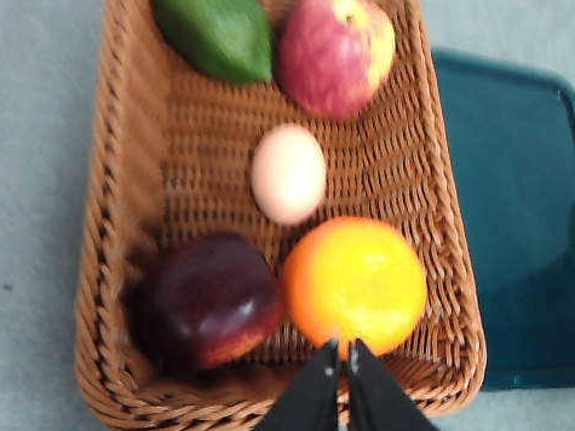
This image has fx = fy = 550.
If the red-yellow apple rolls and bumps the green avocado-like fruit near (213, 17), does the green avocado-like fruit near (213, 17) get pushed right or left as the camera sees it? Format: JSON
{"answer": "left"}
With the origin at the green avocado-like fruit near (213, 17) and x increasing to the right in the image, is the red-yellow apple's x coordinate negative or positive? Format: JSON
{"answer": "positive"}
Sorting by position in the frame with the lowest in the image listed first, which of the green avocado-like fruit near (213, 17) or the egg near (287, 172) comes first? Format: JSON
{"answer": "the egg"}
If a reach ended at the dark purple fruit near (206, 302) instead of the orange near (354, 283), which way must the arm go to fix it, right or left? Format: JSON
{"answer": "right"}
